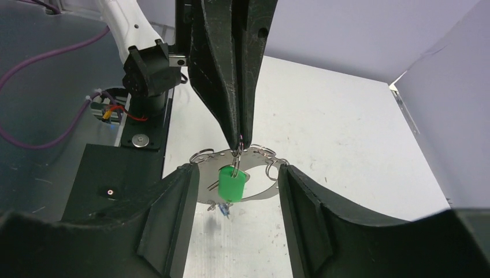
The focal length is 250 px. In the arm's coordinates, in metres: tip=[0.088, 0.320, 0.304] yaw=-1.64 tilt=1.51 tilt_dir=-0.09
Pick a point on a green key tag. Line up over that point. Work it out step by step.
Green key tag: pixel (230, 185)
Going straight down, the gripper lands at: (222, 197)
Gap right in the image: about 0.004 m
Gap up in the image: about 0.006 m
Image right, in the arm's axes = (cos(yaw), sin(yaw)) = (cos(-1.64), sin(-1.64)) = (-0.069, -0.998)
Image up, in the arm's axes = (-sin(yaw), cos(yaw)) = (0.998, -0.069)
Move = gap right * image right + gap up * image up = 0.004 * (-0.069, -0.998) + 0.006 * (0.998, -0.069) = (0.006, -0.004) m
Target = tip + move = (0.088, 0.320) + (0.006, -0.004) = (0.094, 0.316) m
Distance to move = sqrt(0.006^2 + (-0.004)^2) = 0.007 m
Lined up to begin with (within 0.02 m)? 0.007 < 0.02, so yes
